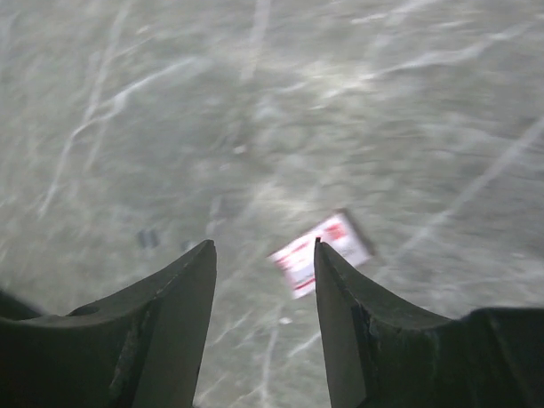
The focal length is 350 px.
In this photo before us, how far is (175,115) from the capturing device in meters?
0.286

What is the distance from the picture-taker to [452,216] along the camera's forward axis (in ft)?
0.735

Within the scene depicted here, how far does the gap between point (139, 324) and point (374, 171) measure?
19.9 cm

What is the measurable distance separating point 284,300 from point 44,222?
273 mm

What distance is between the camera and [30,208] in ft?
1.226

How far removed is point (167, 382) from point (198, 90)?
0.232m

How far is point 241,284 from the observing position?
0.964 ft

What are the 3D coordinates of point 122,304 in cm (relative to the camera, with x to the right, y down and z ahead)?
(-3.4, 2.3, 8.0)

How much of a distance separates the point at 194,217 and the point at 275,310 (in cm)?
10.3

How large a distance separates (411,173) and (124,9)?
25.9cm

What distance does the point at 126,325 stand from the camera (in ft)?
0.209

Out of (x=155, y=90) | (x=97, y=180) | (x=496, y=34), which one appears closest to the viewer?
(x=496, y=34)

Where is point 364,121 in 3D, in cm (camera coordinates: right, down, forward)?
(6.2, -5.5, 23.3)

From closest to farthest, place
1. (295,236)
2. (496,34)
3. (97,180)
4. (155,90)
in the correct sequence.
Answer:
(496,34) → (295,236) → (155,90) → (97,180)

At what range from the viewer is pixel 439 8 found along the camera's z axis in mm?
205

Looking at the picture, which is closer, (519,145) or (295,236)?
(519,145)

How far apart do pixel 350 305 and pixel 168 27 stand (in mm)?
271

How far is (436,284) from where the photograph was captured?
236 millimetres

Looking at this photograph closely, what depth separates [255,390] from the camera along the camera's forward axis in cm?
31.0

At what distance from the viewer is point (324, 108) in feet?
0.792

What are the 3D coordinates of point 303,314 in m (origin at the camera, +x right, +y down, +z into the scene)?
(0.025, 0.088, 0.278)

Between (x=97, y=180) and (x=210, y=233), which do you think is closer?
(x=210, y=233)

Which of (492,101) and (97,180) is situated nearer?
(492,101)
